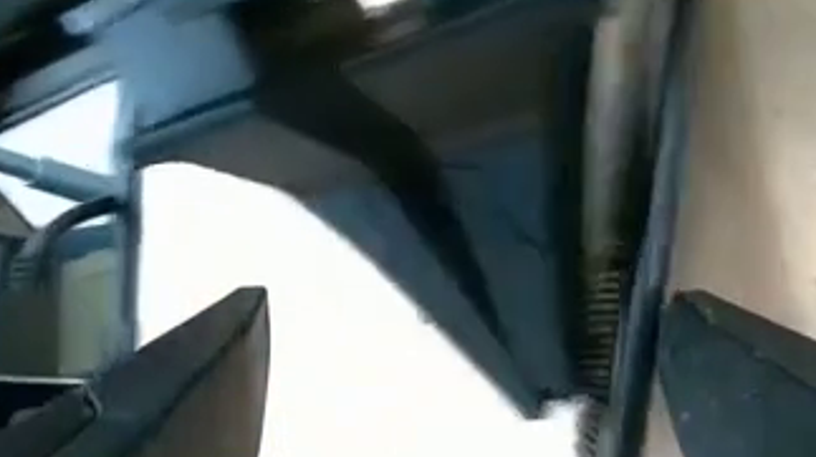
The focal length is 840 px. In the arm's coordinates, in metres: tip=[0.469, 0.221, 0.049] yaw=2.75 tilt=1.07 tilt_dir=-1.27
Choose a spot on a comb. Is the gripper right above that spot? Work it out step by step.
Comb: pixel (617, 200)
Spot straight below the gripper: (609, 354)
Gap right in the image ≈ 0.005 m
Gap up in the image ≈ 0.024 m
Image right, in the arm's axes = (cos(yaw), sin(yaw)) = (cos(2.75), sin(2.75)) = (-0.924, 0.382)
Image up, in the arm's axes = (-sin(yaw), cos(yaw)) = (-0.382, -0.924)
Move = gap right × image right + gap up × image up = 0.005 × (-0.924, 0.382) + 0.024 × (-0.382, -0.924) = (-0.014, -0.020) m
Goal = tip + move = (0.469, 0.221) + (-0.014, -0.020) = (0.455, 0.201) m
Distance to move = √((-0.014)² + (-0.020)²) = 0.024 m
Lined up (within 0.02 m)? 0.024 ≥ 0.02, so no
